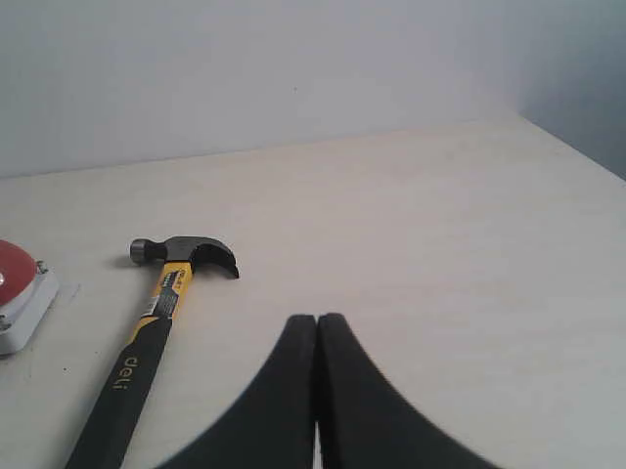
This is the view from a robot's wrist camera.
From the jaws, how far left or right is the hammer? (in cm) Return JSON. Count right as positive.
Answer: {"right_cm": -11.7}
How far does the camera sit from the hammer? (in cm) Return JSON.
Answer: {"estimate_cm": 27.1}
Which one, up or down in the camera frame, makes the tool point straight at the hammer? Return JSON.
Answer: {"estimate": "down"}
